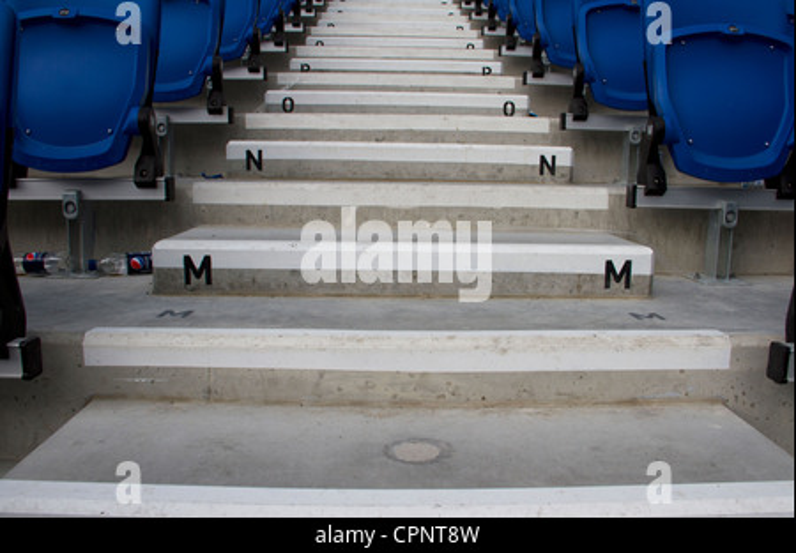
the white painted step edge seen at (413, 348) length:
1.30 meters
the concrete step seen at (400, 262) real-world length:
1.19 meters
